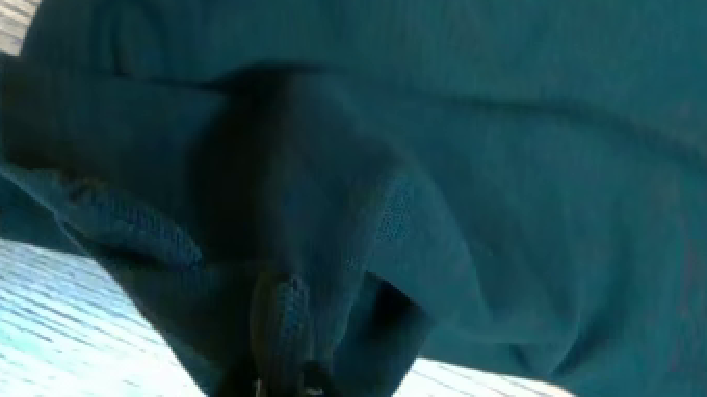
closest between point (618, 150) and point (46, 154): point (46, 154)
point (470, 38) depth value: 228 millimeters
point (267, 223) distance from lens: 214 millimeters
